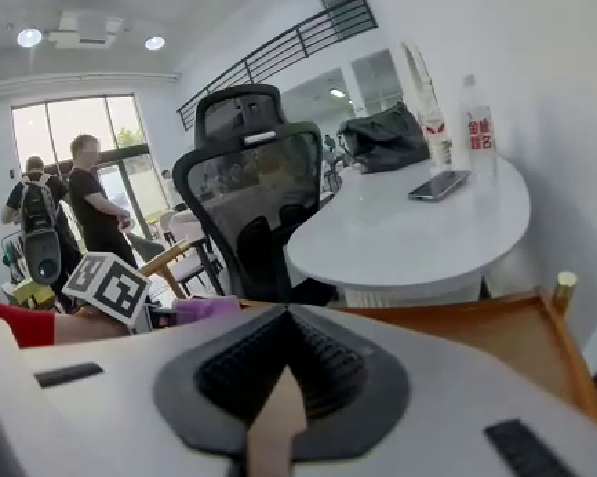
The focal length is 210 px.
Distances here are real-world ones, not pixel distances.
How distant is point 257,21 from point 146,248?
4.962m

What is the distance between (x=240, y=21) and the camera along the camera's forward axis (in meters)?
2.992

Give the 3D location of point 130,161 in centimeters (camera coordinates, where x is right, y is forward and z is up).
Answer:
(-408.0, 391.5, 172.8)

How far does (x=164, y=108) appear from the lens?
4.342 m

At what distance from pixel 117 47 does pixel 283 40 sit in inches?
153.27

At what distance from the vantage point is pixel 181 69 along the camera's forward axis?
410.4 centimetres

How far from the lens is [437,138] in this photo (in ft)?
1.564

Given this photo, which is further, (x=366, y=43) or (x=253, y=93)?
(x=366, y=43)

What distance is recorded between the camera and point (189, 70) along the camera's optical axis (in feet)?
13.240

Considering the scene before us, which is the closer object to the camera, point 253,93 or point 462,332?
point 462,332

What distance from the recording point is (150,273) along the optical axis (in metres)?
0.381

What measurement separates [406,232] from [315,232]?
16.9cm

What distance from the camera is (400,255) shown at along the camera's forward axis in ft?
0.817

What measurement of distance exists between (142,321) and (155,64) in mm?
6795

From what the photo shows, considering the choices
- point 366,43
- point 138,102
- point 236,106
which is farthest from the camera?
point 138,102

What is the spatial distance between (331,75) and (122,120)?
5.053 m

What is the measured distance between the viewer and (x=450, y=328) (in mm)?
217

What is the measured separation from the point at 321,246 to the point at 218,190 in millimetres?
365

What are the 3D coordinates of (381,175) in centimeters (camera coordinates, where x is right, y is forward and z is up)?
(28.8, 67.3, 21.0)

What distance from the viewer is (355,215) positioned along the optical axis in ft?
1.384

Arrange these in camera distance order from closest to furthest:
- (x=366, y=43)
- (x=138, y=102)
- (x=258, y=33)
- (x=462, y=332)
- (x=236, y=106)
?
(x=462, y=332)
(x=236, y=106)
(x=366, y=43)
(x=258, y=33)
(x=138, y=102)

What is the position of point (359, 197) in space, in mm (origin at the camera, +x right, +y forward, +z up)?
(159, 526, 103)

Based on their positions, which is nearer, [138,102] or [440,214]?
[440,214]
